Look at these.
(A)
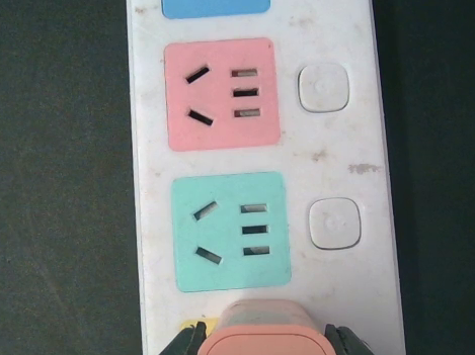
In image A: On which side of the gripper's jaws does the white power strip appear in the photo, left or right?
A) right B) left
A) right
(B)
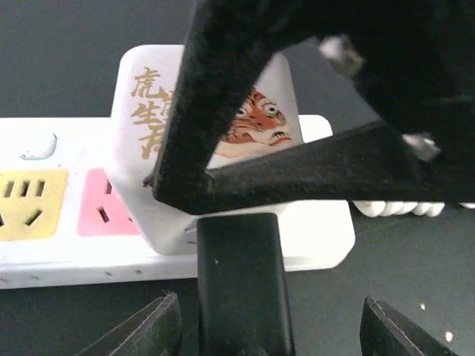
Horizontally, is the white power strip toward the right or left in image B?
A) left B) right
B) right
